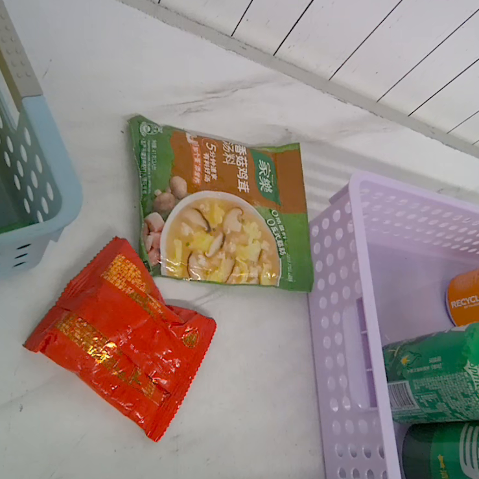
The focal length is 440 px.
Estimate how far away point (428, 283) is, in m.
0.46
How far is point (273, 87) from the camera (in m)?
0.43
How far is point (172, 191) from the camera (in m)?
0.33
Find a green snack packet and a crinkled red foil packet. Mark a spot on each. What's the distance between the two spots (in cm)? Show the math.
Green snack packet: pixel (223, 203), depth ≈ 34.5 cm
Crinkled red foil packet: pixel (132, 344), depth ≈ 26.9 cm
Difference in the image plane ≈ 10.5 cm
Depth difference = 34.5 − 26.9 = 7.6 cm
Straight-line distance = √(difference in the image plane² + depth difference²) = √(10.5² + 7.6²) = 13.0 cm
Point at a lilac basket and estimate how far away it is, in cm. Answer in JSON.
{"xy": [396, 238], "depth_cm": 42.7}
